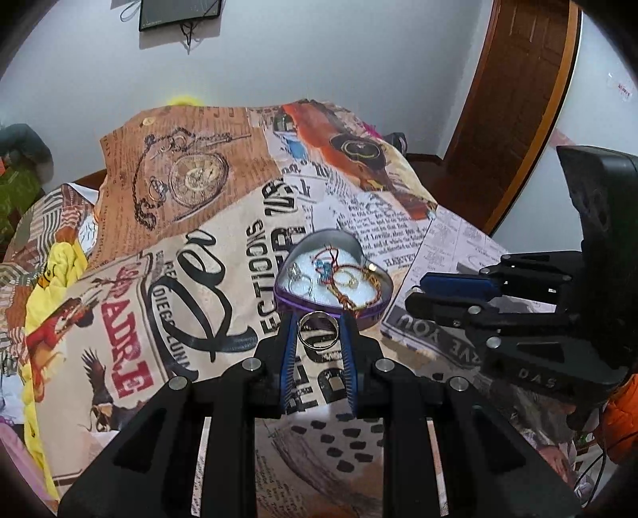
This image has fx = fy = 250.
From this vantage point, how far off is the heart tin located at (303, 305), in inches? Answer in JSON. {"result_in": 7.4}
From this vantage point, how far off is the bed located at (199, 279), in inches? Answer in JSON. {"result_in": 9.3}
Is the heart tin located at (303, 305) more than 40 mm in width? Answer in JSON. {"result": true}
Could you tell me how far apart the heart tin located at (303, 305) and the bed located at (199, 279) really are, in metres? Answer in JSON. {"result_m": 0.123}
